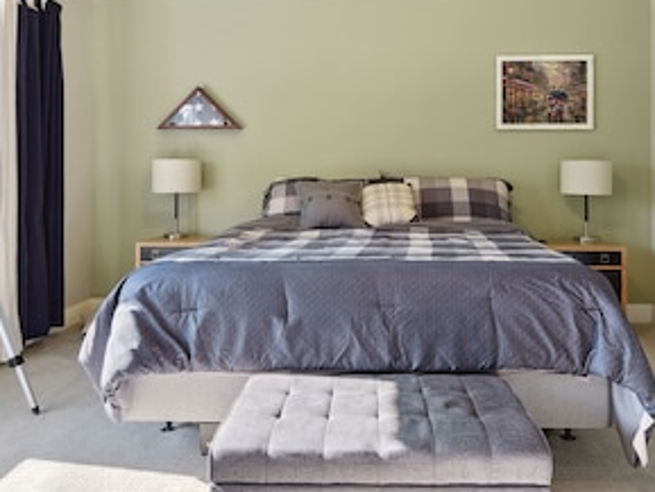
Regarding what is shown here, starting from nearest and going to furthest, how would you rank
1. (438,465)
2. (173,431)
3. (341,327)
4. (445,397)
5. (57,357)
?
1. (438,465)
2. (445,397)
3. (341,327)
4. (173,431)
5. (57,357)

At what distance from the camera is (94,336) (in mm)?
2275

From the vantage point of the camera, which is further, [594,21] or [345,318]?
[594,21]

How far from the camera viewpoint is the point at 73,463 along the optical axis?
2291 mm

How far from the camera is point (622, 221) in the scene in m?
3.95

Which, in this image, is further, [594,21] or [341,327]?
[594,21]

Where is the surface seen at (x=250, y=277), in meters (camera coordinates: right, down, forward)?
(-0.28, 0.10, 2.16)

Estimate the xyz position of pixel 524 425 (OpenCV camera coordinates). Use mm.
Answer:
(540, 469, 1584)

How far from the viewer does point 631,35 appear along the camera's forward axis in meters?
3.77

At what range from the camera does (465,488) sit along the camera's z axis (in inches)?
58.5

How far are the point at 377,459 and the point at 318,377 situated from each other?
0.52 metres

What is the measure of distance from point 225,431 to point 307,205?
2093 mm

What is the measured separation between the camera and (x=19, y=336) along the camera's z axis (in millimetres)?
3301

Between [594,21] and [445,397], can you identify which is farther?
[594,21]

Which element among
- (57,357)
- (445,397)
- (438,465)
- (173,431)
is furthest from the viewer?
(57,357)

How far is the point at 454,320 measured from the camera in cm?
205

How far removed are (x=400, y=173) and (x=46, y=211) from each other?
2.37 meters

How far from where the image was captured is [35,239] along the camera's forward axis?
3474 mm

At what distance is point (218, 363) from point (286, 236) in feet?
3.62

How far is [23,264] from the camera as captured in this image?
11.3 ft

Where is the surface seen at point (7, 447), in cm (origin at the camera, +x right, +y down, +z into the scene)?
(-124, 76, 242)

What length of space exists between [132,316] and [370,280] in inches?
34.6

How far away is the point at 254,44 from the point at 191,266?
2414 millimetres
